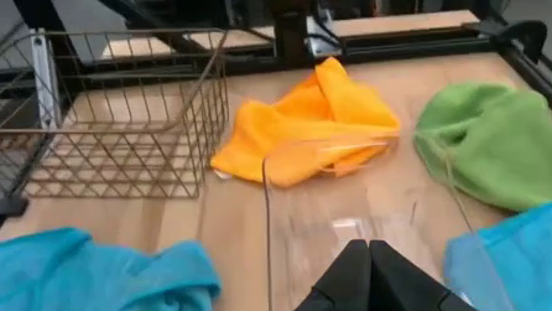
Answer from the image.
Please report the distance between the fingertips and the blue towel seen at (x=53, y=290). [centimeters] Roughly is fine. Approximately 36 centimetres
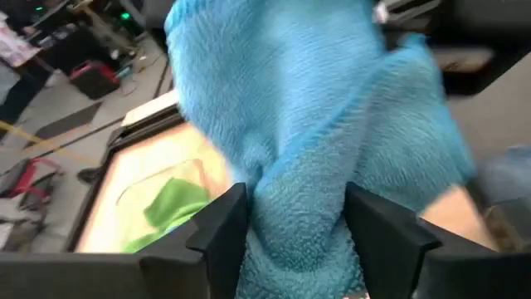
Please report the distance between the fingertips and the sky-blue microfiber towel seen at (x=318, y=108). [centimeters] Roughly is fine. Approximately 4 centimetres
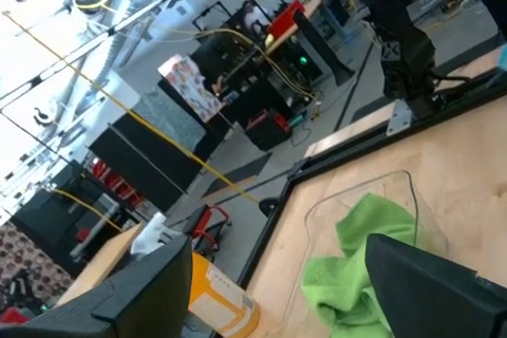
Please report the distance between the fingertips and the top green towel seen at (x=338, y=289). [centimeters] Roughly is fine. Approximately 33 centimetres
